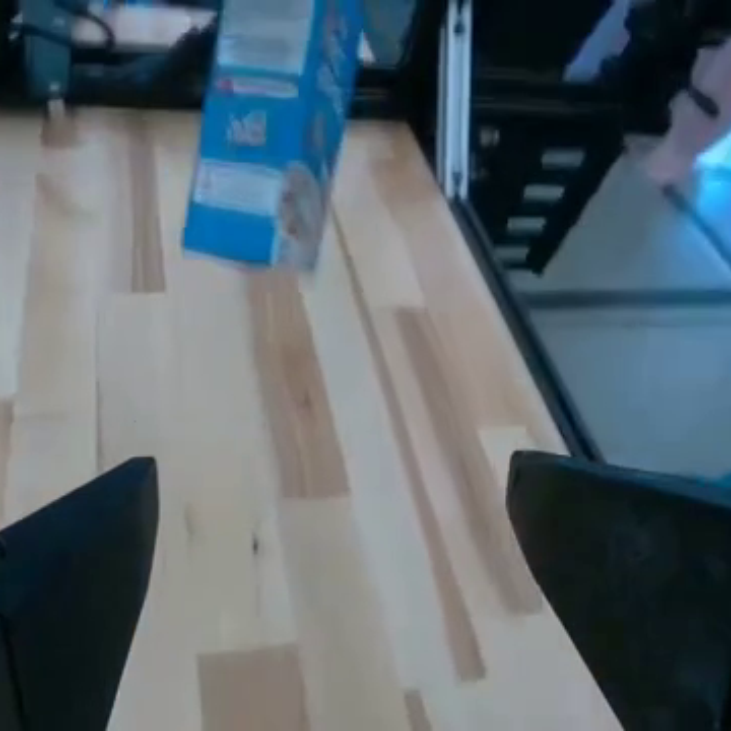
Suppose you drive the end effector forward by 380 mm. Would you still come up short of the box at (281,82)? No.
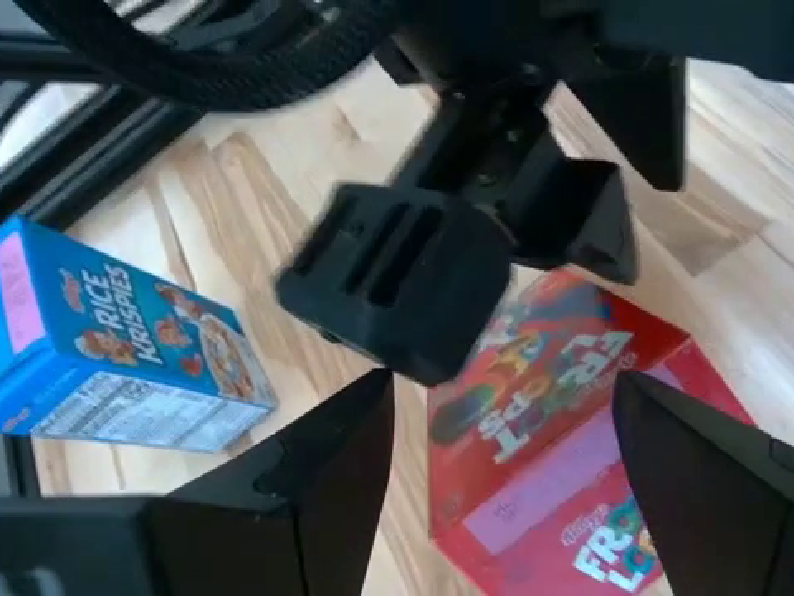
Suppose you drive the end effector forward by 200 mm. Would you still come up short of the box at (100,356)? No.
